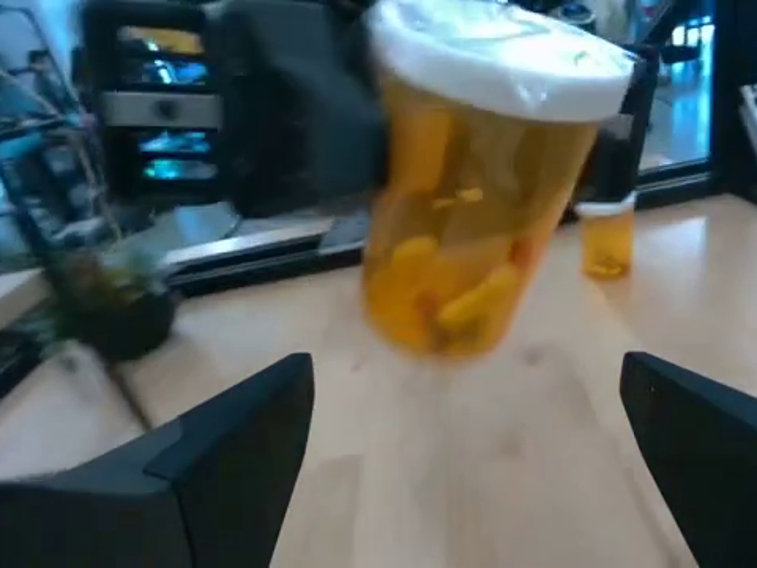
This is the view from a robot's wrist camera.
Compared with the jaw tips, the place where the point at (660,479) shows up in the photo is lower.
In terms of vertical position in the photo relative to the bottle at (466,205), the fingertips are further down.
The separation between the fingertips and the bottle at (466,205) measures 0.04m.
